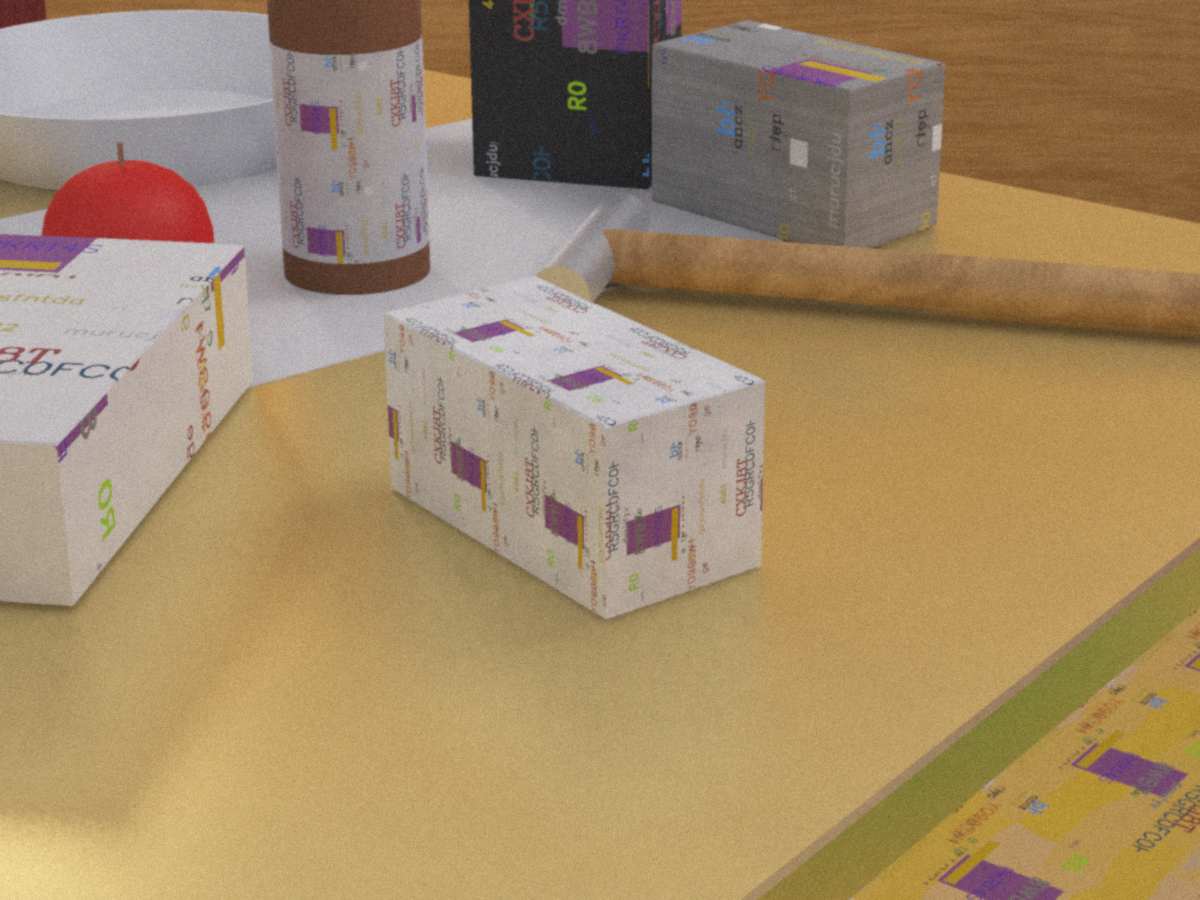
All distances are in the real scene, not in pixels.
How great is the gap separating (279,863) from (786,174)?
22.24 inches

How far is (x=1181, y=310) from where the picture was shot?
101.6 centimetres

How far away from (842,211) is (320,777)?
50.5 centimetres

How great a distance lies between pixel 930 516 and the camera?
0.861 metres

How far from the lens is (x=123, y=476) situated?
83.8cm

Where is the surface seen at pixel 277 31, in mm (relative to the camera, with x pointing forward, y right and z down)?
(1048, -141, -183)

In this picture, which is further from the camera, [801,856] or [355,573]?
[355,573]

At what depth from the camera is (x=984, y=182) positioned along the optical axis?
1236 millimetres

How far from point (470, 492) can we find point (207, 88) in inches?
24.80

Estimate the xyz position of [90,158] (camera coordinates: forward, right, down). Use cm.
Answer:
(121.0, -25.8, -14.7)

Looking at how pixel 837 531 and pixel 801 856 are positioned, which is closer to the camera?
pixel 801 856

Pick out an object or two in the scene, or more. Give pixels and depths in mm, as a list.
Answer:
- hammer [863, 275]: 1048 mm

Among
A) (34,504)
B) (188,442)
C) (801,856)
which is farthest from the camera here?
(188,442)

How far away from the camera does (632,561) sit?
0.786 m

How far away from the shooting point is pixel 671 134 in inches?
46.59

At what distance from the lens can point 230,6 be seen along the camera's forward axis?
143.67 inches

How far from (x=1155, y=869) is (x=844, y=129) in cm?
124.0

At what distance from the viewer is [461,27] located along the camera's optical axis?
363.5cm
